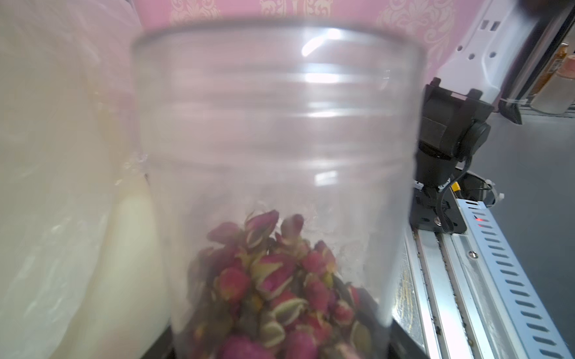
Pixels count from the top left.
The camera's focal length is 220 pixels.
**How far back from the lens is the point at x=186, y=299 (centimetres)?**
17.9 centimetres.

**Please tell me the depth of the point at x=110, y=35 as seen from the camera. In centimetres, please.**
11.6 centimetres.

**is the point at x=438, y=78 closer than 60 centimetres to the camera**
Yes.

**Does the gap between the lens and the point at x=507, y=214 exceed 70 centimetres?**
No.

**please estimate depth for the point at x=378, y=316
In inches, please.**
3.1 inches.

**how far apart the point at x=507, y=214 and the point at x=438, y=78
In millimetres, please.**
224 millimetres.

